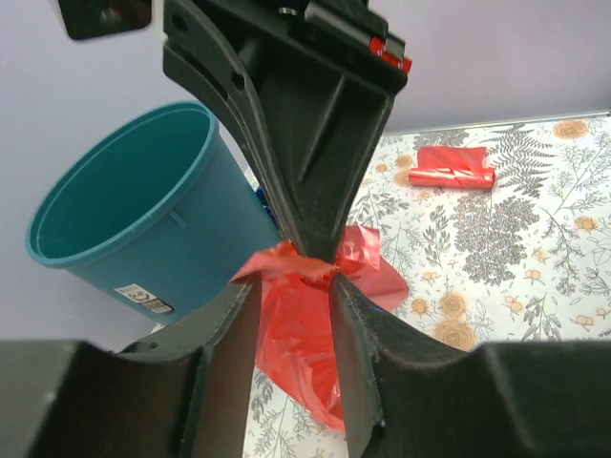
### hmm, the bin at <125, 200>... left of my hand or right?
Left.

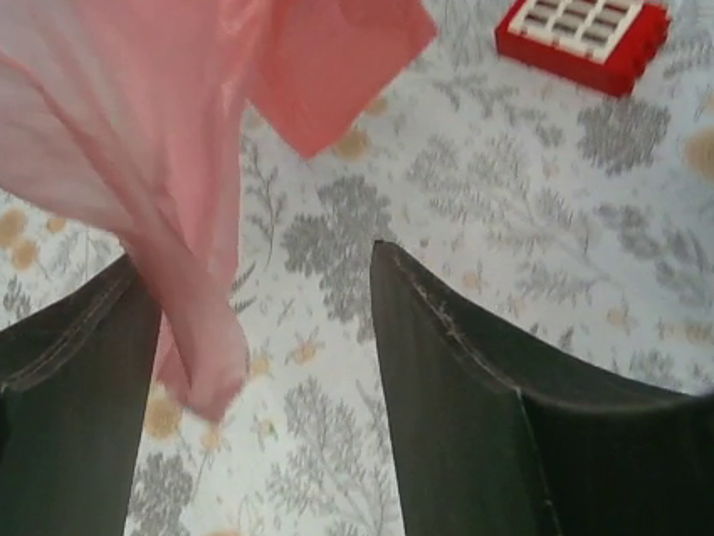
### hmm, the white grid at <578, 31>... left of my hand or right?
Right.

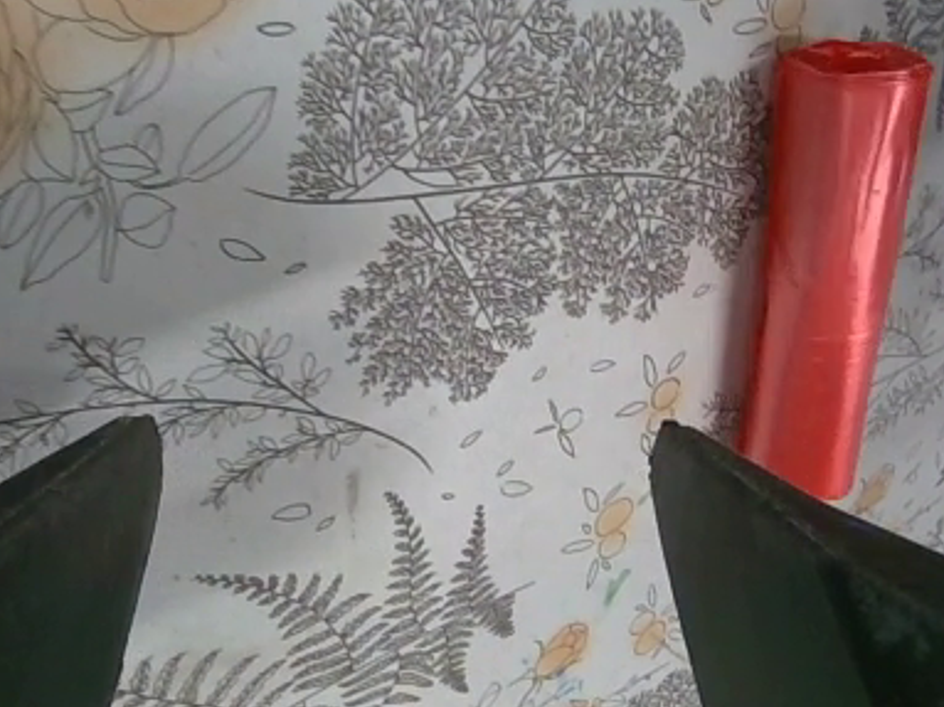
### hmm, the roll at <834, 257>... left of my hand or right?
Right.

